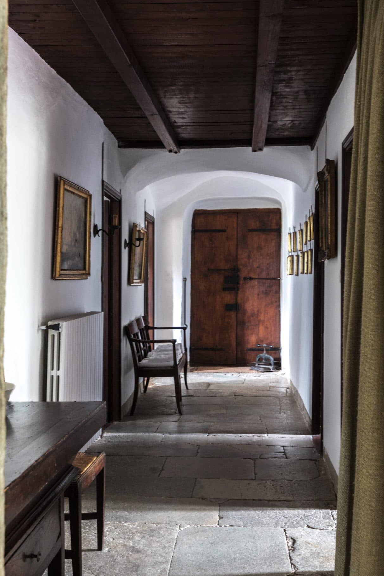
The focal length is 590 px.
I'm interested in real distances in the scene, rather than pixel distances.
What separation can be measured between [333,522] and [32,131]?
8.53 ft

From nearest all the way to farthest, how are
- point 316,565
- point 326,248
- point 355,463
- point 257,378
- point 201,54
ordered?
point 355,463 < point 316,565 < point 201,54 < point 326,248 < point 257,378

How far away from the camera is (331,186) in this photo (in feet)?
11.7

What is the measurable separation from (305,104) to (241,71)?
34.1 inches

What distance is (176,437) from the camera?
4702 mm

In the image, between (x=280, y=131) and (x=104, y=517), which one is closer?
(x=104, y=517)

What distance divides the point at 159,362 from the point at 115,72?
10.1ft

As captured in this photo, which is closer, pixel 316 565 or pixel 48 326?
pixel 316 565

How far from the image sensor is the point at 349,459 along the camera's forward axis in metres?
1.93

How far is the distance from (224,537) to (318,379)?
2224 mm

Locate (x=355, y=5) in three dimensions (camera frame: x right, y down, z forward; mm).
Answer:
(716, -1239, 2569)

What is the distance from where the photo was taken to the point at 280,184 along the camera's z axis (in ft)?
25.6

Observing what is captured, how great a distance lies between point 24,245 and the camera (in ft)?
9.96

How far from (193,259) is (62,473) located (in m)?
7.00

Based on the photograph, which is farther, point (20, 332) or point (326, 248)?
point (326, 248)

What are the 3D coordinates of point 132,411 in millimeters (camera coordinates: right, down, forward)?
(-571, 1193, 5670)

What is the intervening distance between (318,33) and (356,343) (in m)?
1.68

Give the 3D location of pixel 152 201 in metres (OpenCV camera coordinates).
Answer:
(-0.55, -1.19, 8.08)

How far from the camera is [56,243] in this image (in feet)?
11.3

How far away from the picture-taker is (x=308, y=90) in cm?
372

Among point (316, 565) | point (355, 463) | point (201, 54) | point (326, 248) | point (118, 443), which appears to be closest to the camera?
point (355, 463)

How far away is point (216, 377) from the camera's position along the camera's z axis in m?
7.83

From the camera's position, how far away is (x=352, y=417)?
1.94 m
